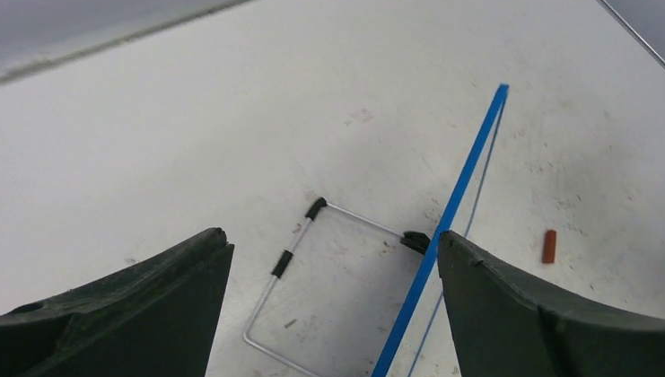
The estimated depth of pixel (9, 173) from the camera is 363 millimeters.
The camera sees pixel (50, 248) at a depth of 346 millimeters.
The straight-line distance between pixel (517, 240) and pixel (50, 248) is 472 millimeters.
